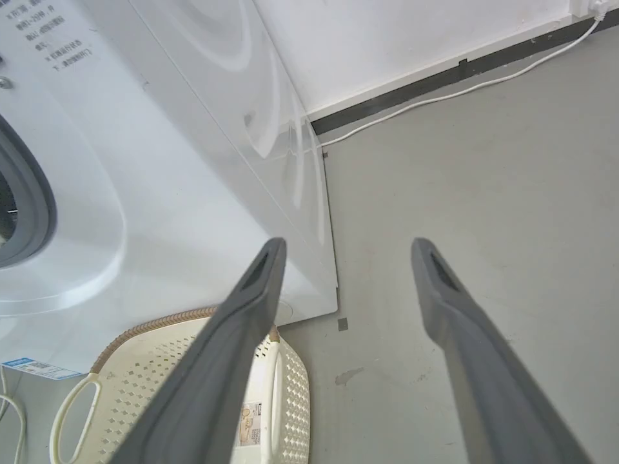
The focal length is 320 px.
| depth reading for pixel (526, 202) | 50 cm |
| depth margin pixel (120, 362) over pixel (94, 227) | 13 cm |
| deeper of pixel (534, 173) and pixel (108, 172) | pixel (534, 173) |
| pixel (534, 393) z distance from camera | 6 cm |
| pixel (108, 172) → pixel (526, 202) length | 58 cm |
